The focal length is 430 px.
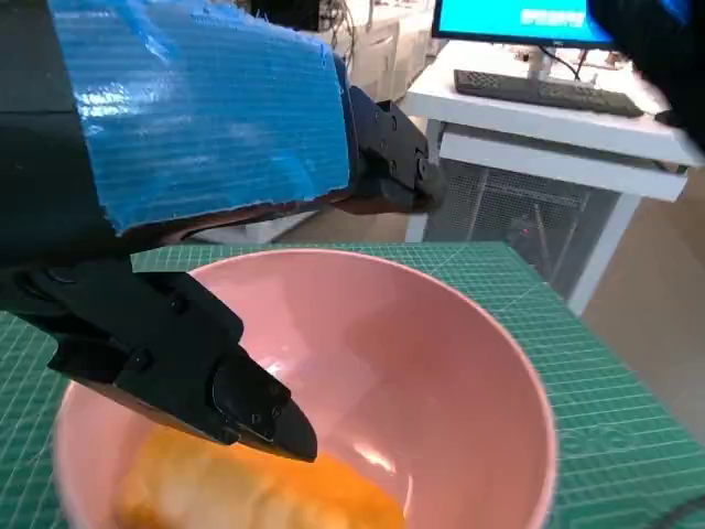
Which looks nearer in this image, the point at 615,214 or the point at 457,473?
the point at 457,473

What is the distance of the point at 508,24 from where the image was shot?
0.966 metres

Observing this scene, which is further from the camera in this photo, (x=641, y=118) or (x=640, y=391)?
(x=641, y=118)

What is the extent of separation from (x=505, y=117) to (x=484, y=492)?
86.1 cm

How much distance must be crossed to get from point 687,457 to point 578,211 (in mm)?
1056

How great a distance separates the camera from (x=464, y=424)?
0.749 feet

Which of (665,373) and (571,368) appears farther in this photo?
(665,373)

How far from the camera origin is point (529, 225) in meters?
1.262

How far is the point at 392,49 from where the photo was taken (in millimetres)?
3010

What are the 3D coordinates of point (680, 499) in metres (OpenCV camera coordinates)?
(0.192, 0.136, 0.250)

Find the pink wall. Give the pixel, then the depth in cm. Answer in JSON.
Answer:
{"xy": [463, 365], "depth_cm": 24.3}

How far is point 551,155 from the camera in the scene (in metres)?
0.913

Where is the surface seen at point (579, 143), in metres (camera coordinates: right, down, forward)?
(0.470, -0.254, 0.881)

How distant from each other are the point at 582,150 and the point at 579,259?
0.429 m

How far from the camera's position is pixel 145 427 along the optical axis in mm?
190

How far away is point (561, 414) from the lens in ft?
0.970

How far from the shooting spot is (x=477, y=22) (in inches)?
38.61

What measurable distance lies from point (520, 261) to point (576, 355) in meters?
0.145
